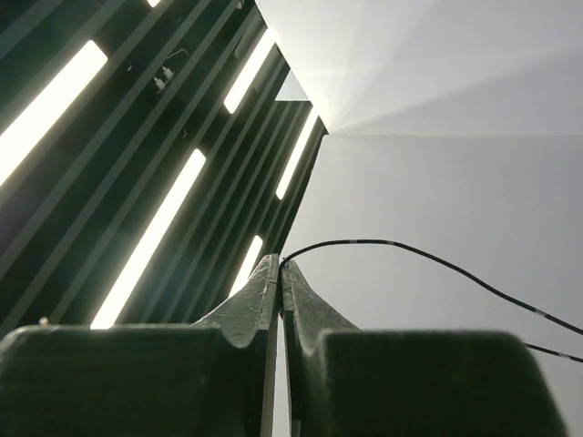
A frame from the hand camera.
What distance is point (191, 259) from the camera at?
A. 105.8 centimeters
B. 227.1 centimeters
B
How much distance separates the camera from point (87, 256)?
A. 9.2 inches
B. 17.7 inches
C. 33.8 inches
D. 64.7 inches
D
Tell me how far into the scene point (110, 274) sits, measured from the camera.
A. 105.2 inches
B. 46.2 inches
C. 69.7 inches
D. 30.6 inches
C
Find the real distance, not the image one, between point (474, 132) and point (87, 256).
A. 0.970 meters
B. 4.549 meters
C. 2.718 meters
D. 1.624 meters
D
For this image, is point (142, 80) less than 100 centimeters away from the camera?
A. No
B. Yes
A
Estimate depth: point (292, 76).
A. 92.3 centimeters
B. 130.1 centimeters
B
